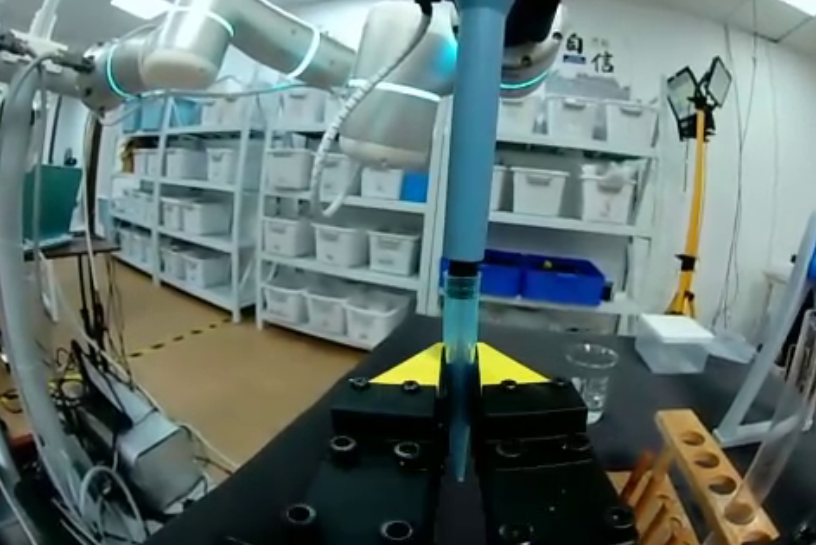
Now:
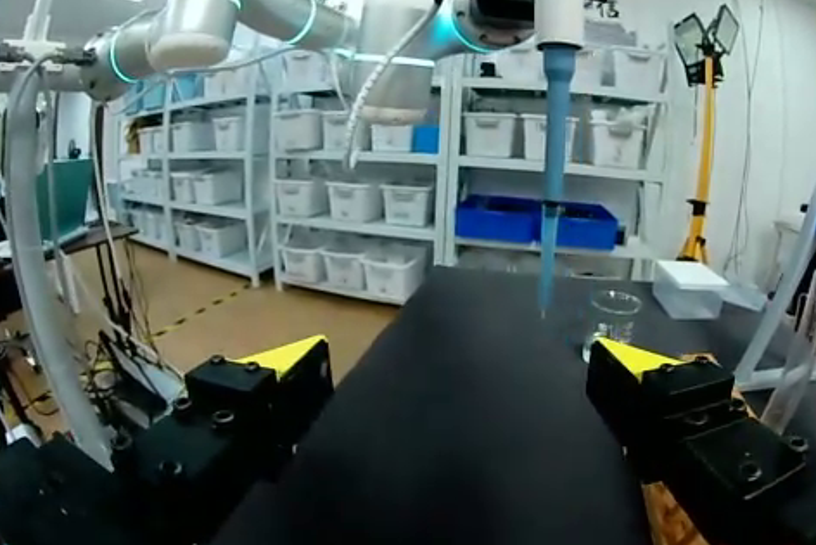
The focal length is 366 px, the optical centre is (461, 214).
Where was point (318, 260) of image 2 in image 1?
[301, 301]
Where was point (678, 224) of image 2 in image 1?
[666, 279]
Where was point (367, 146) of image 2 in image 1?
[356, 191]
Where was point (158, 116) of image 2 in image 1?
[154, 139]
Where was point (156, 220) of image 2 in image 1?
[143, 243]
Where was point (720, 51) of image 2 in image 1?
[712, 103]
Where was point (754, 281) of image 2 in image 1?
[742, 333]
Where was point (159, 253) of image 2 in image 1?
[143, 276]
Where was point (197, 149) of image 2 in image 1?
[189, 177]
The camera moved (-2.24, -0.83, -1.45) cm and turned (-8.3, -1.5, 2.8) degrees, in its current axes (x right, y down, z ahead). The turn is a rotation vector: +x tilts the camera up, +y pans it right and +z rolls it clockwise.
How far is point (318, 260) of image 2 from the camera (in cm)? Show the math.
In image 1: (301, 301)
Lens distortion: too large to triangulate
Depth ≈ 214.9 cm
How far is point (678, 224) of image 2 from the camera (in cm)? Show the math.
In image 1: (666, 279)
Lens distortion: too large to triangulate
Depth ≈ 216.5 cm
